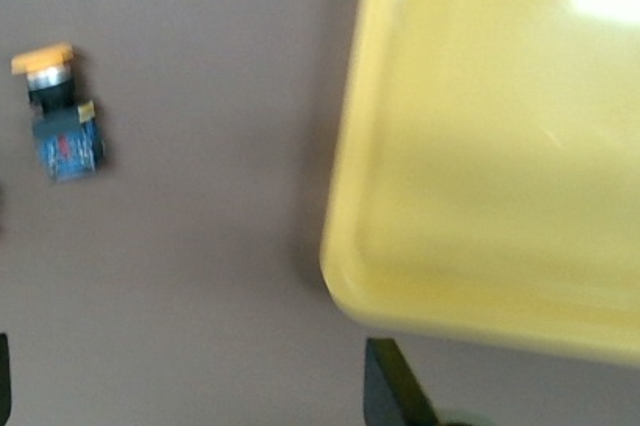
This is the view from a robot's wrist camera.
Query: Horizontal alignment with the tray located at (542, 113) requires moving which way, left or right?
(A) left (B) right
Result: B
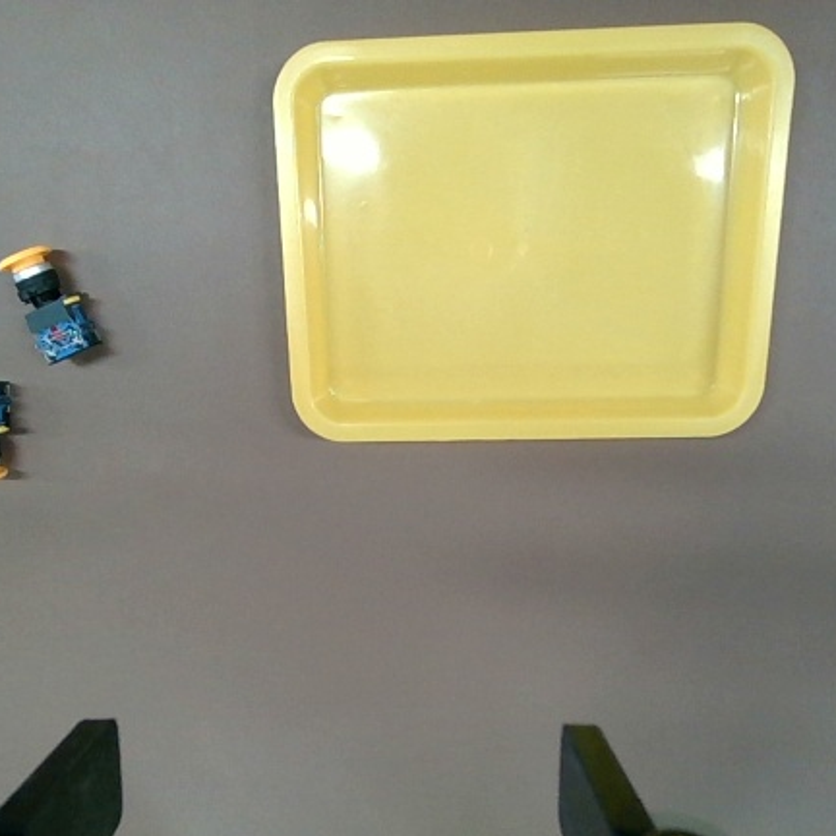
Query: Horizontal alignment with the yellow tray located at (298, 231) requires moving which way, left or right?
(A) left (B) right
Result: A
